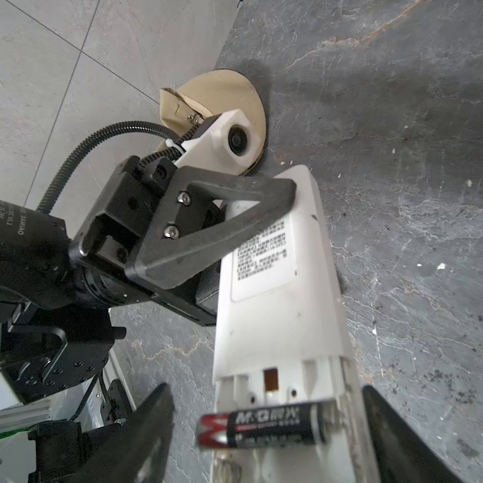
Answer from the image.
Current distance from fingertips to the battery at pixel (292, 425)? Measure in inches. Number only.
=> 0.7
